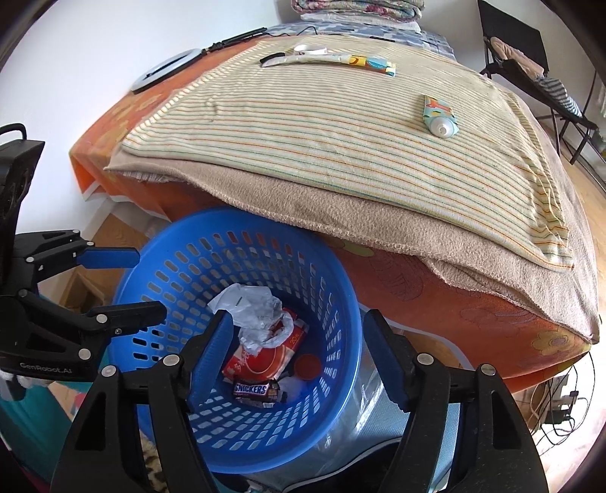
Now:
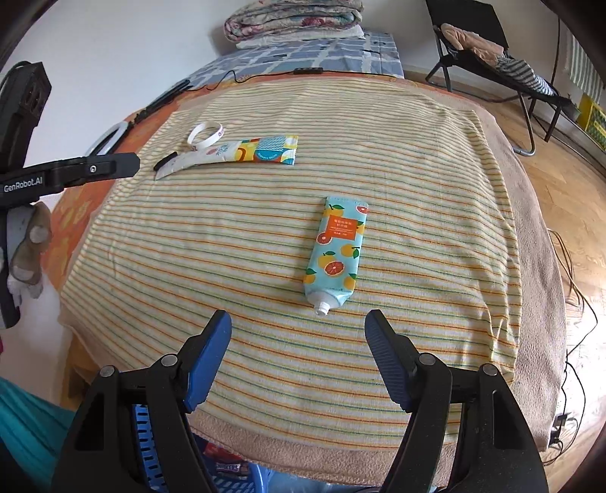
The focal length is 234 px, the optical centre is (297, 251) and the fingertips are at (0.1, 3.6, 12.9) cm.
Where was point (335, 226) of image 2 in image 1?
[436, 104]
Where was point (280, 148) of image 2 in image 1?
[384, 65]
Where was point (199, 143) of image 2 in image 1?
[308, 51]
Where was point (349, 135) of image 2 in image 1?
[430, 75]
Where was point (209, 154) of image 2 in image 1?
[324, 56]
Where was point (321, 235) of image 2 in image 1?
[428, 105]
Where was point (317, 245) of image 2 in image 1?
[427, 108]
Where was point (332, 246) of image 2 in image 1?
[438, 110]
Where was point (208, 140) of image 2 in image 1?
[316, 51]
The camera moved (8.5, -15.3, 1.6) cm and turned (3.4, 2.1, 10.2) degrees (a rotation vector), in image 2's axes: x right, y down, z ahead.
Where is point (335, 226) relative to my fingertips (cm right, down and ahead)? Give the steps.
In image 1: (436, 104)
Lens distortion: too large to triangulate
Estimated depth ≈ 18.2 cm
Right of the camera = (x − centre x) × depth ÷ focal length = (335 − 297) × 18.2 ÷ 234 = 3.0 cm
Down from the camera = (y − centre y) × depth ÷ focal length = (226 − 251) × 18.2 ÷ 234 = -1.9 cm
From the fingertips = (right, down, depth) − fingertips = (3.0, -1.9, 18.2) − (0.1, 3.6, 12.9) = (2.9, -5.5, 5.3) cm
Is that point where the fingertips would close? no
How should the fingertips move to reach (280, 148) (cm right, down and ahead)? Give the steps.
In image 1: (384, 65)
Lens distortion: too large to triangulate
Estimated depth ≈ 23.3 cm
Right of the camera ≈ -1.9 cm
Down from the camera ≈ -11.1 cm
From the fingertips = (right, down, depth) − fingertips = (-1.9, -11.1, 23.3) − (0.1, 3.6, 12.9) = (-2.0, -14.7, 10.4) cm
Is that point where the fingertips would close? no
